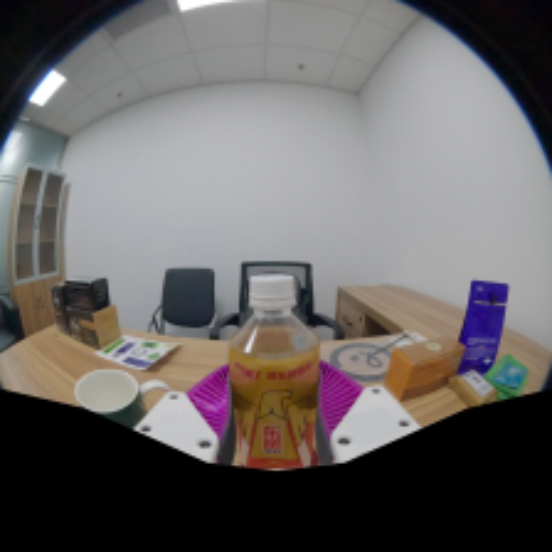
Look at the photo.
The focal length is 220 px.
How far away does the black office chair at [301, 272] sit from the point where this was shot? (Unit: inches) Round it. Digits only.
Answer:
51
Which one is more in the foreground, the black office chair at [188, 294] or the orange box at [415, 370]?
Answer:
orange box
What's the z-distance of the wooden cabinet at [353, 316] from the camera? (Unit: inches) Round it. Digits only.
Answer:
42
